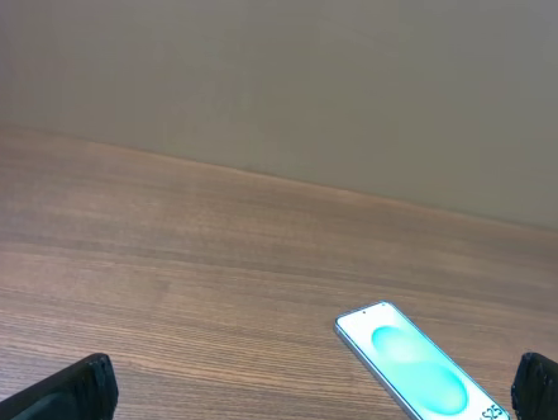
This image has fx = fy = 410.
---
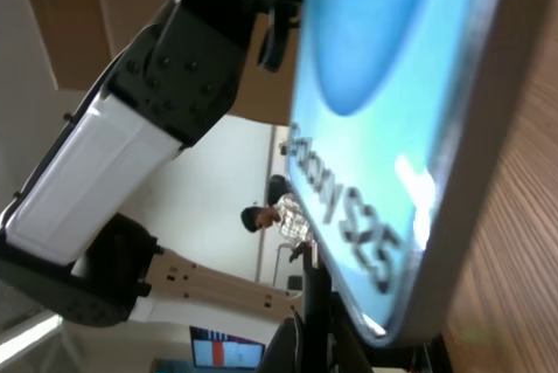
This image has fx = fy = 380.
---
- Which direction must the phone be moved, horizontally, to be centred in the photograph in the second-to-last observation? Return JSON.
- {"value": "left"}
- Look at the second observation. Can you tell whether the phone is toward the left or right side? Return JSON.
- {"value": "right"}
